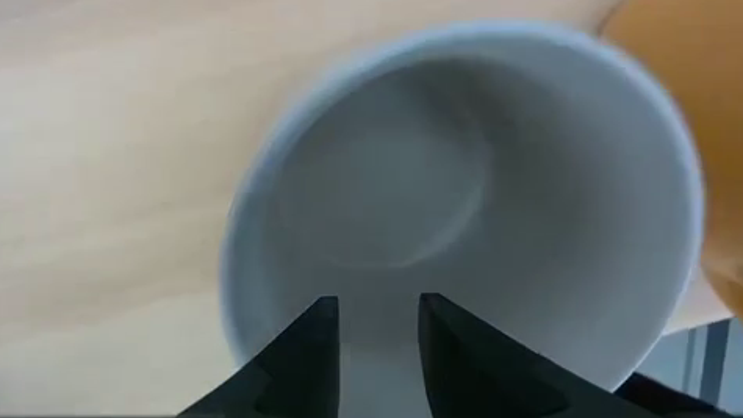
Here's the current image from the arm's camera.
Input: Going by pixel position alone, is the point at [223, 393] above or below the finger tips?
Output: The point at [223, 393] appears below the finger tips in the photo.
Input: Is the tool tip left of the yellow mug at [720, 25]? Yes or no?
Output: yes
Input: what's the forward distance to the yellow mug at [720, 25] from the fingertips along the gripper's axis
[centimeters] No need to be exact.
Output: 4 centimeters more.
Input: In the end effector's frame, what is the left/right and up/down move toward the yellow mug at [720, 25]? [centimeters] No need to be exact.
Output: Move 9 centimeters right and 6 centimeters up.
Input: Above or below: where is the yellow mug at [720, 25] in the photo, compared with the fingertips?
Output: In the photo, the yellow mug at [720, 25] is above the fingertips.
